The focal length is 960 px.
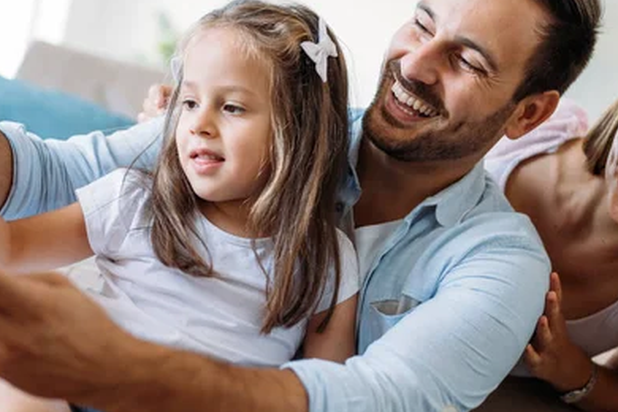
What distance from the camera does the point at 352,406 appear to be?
2.79 ft

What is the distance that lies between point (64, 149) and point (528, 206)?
842 millimetres

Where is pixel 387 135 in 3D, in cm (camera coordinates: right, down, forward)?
(11, -10, 137)

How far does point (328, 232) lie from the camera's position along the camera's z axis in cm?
125

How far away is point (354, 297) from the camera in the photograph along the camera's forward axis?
125 centimetres

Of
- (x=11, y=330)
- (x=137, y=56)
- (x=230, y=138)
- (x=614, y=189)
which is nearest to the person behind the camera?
(x=11, y=330)

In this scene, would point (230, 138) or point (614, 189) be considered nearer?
point (230, 138)

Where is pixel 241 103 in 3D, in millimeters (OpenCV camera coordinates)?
(-86, -131, 1231)

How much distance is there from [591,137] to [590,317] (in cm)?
32

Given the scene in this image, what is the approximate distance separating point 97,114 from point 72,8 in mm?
4167

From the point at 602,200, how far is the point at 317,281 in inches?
28.0

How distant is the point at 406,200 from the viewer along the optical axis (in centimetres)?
143

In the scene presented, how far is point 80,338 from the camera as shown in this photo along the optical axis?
2.20 feet

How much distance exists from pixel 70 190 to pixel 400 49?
522 millimetres

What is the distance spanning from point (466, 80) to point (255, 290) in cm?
43

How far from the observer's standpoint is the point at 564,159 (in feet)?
5.90

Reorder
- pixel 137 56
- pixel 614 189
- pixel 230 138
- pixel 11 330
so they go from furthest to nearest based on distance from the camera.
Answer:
1. pixel 137 56
2. pixel 614 189
3. pixel 230 138
4. pixel 11 330

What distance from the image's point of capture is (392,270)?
1319 millimetres

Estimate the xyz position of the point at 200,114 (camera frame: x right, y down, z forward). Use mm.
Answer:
(-137, -115, 1216)

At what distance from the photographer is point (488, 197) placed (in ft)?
4.68

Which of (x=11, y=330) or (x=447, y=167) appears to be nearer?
(x=11, y=330)

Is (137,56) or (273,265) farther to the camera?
(137,56)

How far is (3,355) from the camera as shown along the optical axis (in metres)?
0.66
